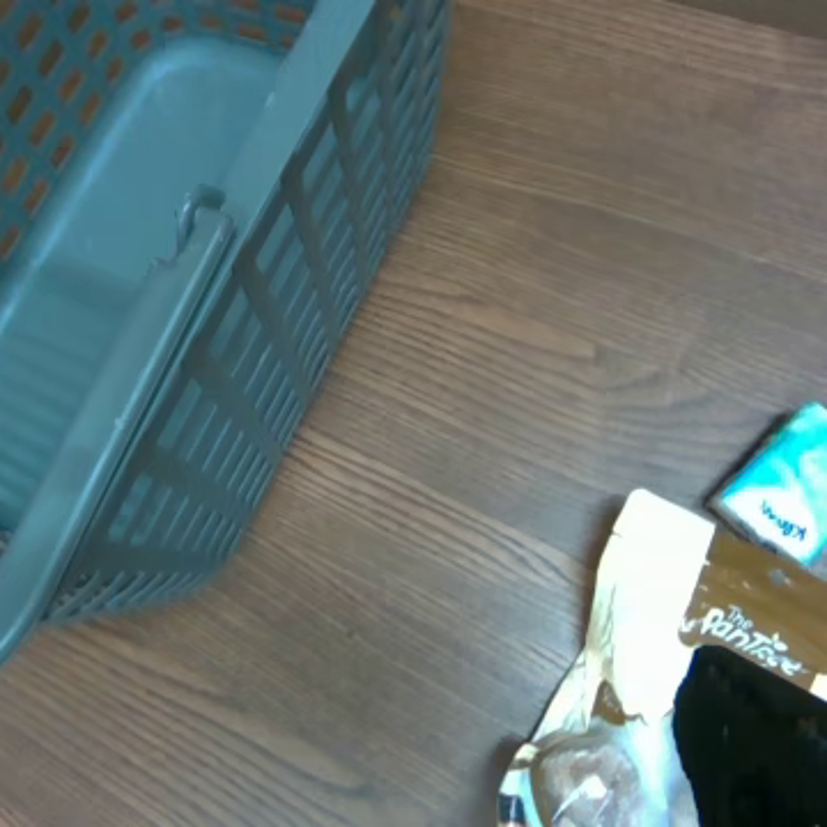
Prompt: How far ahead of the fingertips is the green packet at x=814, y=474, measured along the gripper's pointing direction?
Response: 10.1 inches

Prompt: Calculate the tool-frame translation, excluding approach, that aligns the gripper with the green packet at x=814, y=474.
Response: right by 10.0 inches / down by 4.8 inches

